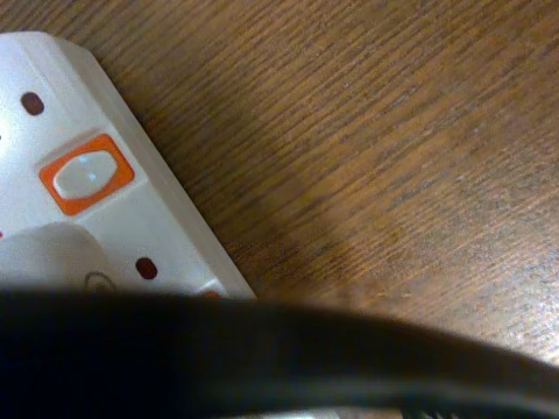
Measured from the camera, the spot at column 185, row 163 is 12.8 centimetres away.
The estimated distance from the spot at column 136, row 141 to the spot at column 98, row 214 is 2.5 centimetres.
Measured from the camera, the spot at column 255, row 22 is 11.8 centimetres away.
The distance between the camera and the spot at column 41, row 168 comes out to 10.9 centimetres.
The depth of the spot at column 136, row 141 is 11.9 centimetres.
The depth of the spot at column 433, row 78 is 11.0 centimetres.
